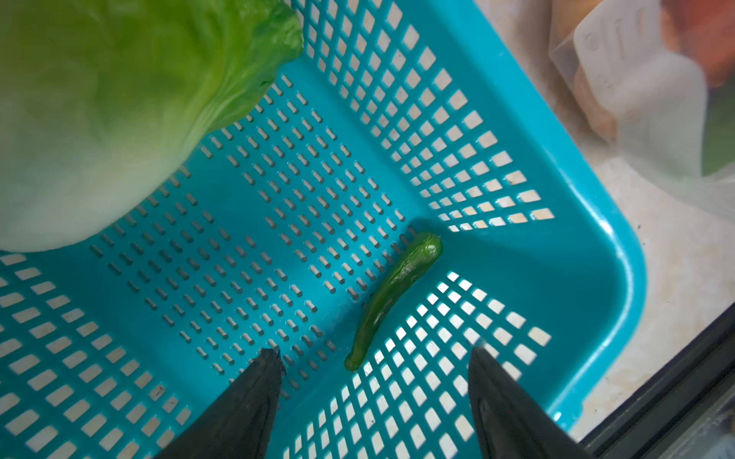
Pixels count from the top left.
**The teal basket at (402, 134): how far in front of the fingers, along the direction the hand points? Give it in centimeters. Leave out the unit.**
9.7

**Along the gripper's pointing direction, how far is the fingertip plane from the lettuce? Give it in centimeters. Leave out the unit.**
4.3

**left or right for the teal basket**
right

**In this wrist-cam shot, is the lettuce on the left or the right side of the fingers?**
left

**From what the wrist cam shows, up or down to be dead-on the teal basket?**
up

